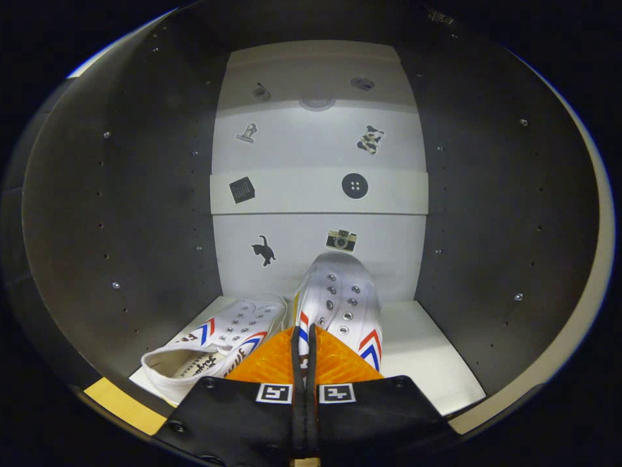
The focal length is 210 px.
(1) Which sits further from the lens, the shoe cabinet at x=425, y=353 or the white back panel at x=316, y=148? Answer in a sentence.
Solution: Of the white back panel at x=316, y=148 and the shoe cabinet at x=425, y=353, the more distant from the viewpoint is the white back panel.
(2) Measure the spot at x=272, y=223 to the shoe cabinet at x=425, y=353, straight line. Answer in a sentence.
Solution: As the crow flies, the spot at x=272, y=223 to the shoe cabinet at x=425, y=353 is 11.4 in.
(3) Tell me: the spot at x=184, y=254 or the spot at x=235, y=215, which is nearer the camera? Answer in a sentence.
Solution: In this photo, of the spot at x=184, y=254 and the spot at x=235, y=215, the one closer to the camera is the spot at x=184, y=254.
(4) Distance of the spot at x=272, y=223 from the lens? Answer in a sentence.
Solution: The camera sees the spot at x=272, y=223 at a depth of 12.5 in.
(5) In the actual world, the spot at x=235, y=215 is how far from the white back panel at x=316, y=148? Answer in a sentence.
Solution: The real-world distance between the spot at x=235, y=215 and the white back panel at x=316, y=148 is approximately 6.8 in.
(6) Tell me how far into the scene the spot at x=360, y=178 sits, measured from the camera. Answer in a sentence.
Solution: The distance from the camera to the spot at x=360, y=178 is 11.7 in.
(7) I'd like the distance from the camera to the spot at x=429, y=357. Answer in a sentence.
Solution: The range from the camera to the spot at x=429, y=357 is 6.6 in.
(8) How much farther from the camera is the spot at x=350, y=91 than the spot at x=148, y=275? Answer in a sentence.
Solution: The camera's distance to the spot at x=350, y=91 is greater than its distance to the spot at x=148, y=275 by 4.0 in.
